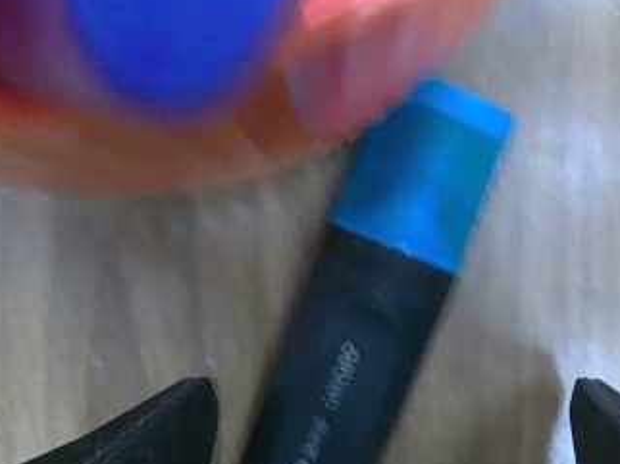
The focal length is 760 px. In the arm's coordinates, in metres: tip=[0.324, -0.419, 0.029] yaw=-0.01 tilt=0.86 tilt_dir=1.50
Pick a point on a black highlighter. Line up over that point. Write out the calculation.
Black highlighter: at (351, 389)
Spot straight below the gripper: (390, 396)
Offset right in the image: about -0.008 m
Offset up in the image: about 0.002 m
Image right, in the arm's axes = (cos(yaw), sin(yaw)) = (cos(-0.01), sin(-0.01)) = (1.000, -0.010)
Image up, in the arm's axes = (-sin(yaw), cos(yaw)) = (0.010, 1.000)
Move = offset right * image right + offset up * image up = -0.008 * (1.000, -0.010) + 0.002 * (0.010, 1.000) = (-0.008, 0.002) m
Target = tip + move = (0.324, -0.419) + (-0.008, 0.002) = (0.316, -0.417) m
Distance to move = sqrt((-0.008)^2 + 0.002^2) = 0.008 m
Lined up before the move (within 0.02 m)? 0.008 < 0.02, so yes
